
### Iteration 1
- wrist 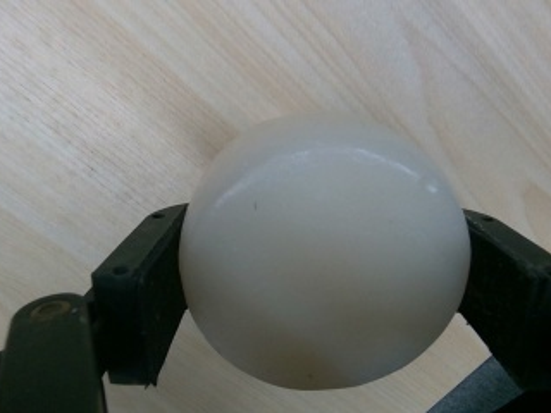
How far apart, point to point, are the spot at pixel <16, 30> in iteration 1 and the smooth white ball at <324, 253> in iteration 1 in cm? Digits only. 13.0
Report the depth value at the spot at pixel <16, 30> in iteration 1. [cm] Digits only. 12.7

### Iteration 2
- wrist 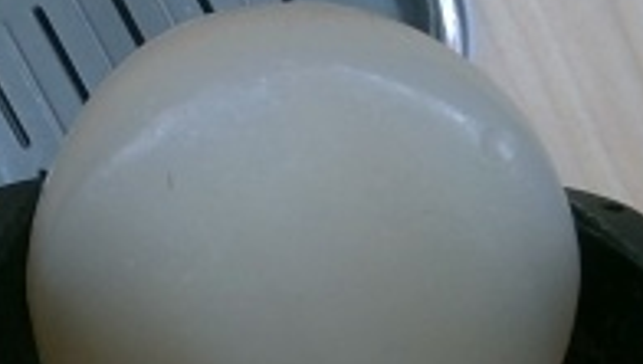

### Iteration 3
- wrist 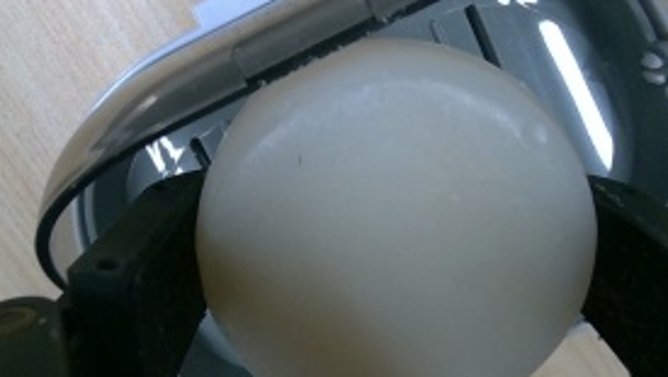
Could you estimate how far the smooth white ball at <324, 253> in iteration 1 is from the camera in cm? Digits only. 7.5
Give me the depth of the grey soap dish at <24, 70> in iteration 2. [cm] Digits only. 17.6
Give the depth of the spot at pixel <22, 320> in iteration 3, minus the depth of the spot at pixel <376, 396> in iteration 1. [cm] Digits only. -12.6
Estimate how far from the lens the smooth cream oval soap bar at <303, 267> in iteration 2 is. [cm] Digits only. 7.6
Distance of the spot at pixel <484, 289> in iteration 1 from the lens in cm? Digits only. 8.0
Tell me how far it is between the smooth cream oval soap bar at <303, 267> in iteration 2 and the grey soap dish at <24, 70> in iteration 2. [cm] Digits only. 13.0
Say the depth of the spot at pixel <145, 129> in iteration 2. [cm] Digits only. 7.1
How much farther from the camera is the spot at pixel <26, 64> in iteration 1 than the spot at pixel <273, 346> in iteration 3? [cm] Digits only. 4.5
